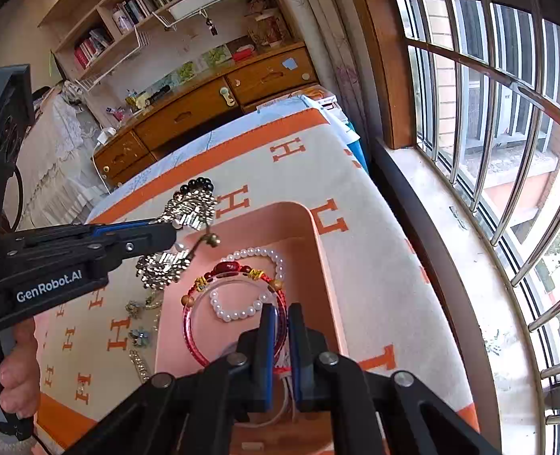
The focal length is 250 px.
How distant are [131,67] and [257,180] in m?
1.54

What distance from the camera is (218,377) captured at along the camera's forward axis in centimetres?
6.4

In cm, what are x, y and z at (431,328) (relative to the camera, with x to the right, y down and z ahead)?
(10.3, 6.6, 13.2)

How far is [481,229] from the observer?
469 mm

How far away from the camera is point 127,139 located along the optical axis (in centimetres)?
96.2

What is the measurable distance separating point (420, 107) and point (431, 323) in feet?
2.57

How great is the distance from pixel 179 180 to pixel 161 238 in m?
0.29

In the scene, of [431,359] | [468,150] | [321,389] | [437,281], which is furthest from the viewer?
[468,150]

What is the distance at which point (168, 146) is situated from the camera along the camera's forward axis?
3.478 feet

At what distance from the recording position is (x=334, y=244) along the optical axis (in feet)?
0.68

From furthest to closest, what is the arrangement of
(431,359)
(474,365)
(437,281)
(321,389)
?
(437,281)
(474,365)
(431,359)
(321,389)

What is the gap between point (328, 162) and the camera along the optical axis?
281mm

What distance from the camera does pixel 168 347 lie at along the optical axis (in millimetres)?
153

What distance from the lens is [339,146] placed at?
29.5 cm

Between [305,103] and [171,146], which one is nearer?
[305,103]

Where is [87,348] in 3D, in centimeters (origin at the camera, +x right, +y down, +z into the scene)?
(-27.7, 16.5, 23.5)

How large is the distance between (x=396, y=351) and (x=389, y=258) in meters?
0.07

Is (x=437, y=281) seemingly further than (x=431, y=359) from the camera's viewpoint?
Yes

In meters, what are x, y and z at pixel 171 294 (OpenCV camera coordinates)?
(-0.089, 0.053, 0.181)

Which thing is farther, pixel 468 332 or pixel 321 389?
pixel 468 332

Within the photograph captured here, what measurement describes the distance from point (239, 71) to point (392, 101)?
57.9 centimetres

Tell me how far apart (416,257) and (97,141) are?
1.61 m

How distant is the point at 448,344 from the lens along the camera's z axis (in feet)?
0.39
